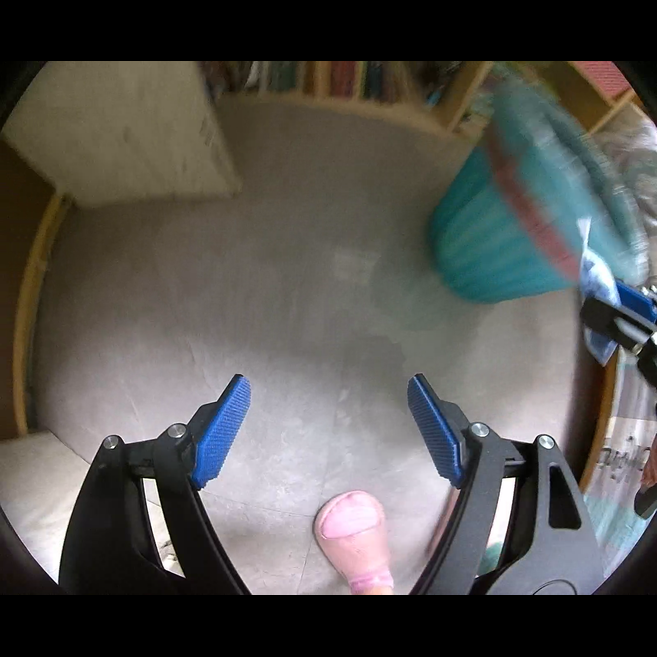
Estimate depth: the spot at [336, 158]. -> 371 millimetres
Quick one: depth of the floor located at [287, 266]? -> 340 millimetres
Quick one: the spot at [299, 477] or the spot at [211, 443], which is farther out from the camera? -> the spot at [299, 477]
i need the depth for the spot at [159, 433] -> 297 millimetres
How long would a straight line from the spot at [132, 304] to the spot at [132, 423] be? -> 193 millimetres
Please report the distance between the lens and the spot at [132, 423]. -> 291 millimetres
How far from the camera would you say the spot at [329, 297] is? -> 339 millimetres
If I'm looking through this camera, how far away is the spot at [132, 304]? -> 313 millimetres
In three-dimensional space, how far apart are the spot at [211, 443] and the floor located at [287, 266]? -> 292 millimetres
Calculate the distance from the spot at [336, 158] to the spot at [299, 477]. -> 507 millimetres
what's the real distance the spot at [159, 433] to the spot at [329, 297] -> 337 millimetres
